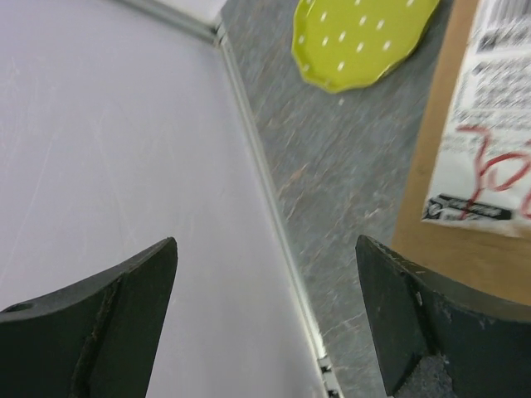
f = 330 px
gripper tip distance to the white label = 0.096 meters
gripper tip distance to the green dotted plate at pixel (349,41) = 0.343 meters
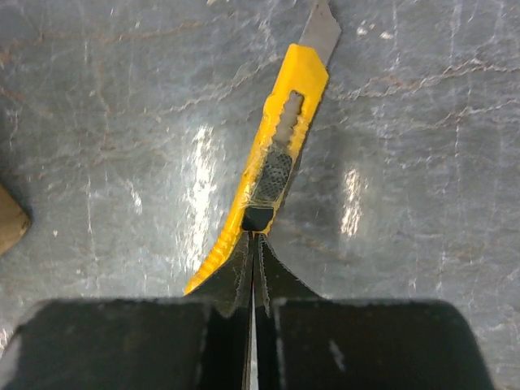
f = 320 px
gripper tip distance to the yellow utility knife at pixel (293,101) = 0.065 meters
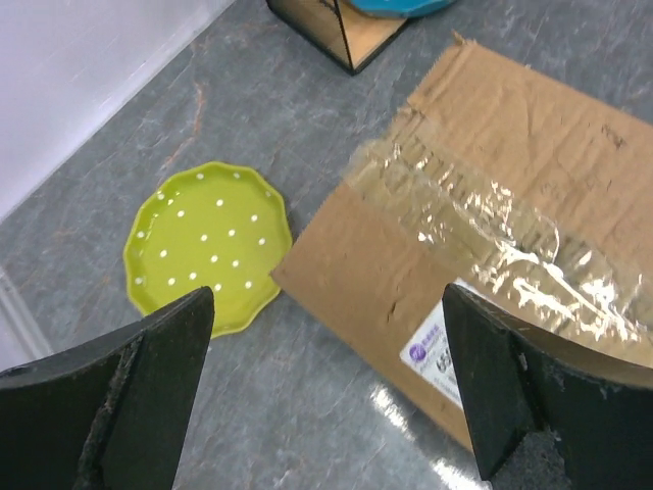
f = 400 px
gripper tip distance to the white label = 0.078 meters
